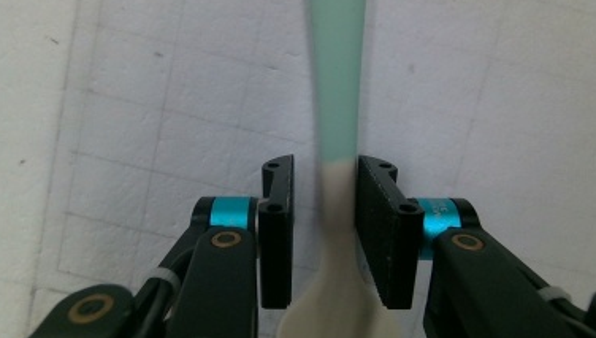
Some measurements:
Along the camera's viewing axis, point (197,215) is 75 mm out.
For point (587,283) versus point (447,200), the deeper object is point (587,283).
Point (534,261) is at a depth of 116 mm.
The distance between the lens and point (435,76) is 109 mm.
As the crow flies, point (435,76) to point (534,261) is 71 mm.
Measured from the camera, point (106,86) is 105 mm away.
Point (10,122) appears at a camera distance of 105 mm.
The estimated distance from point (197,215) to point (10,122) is 78 mm.
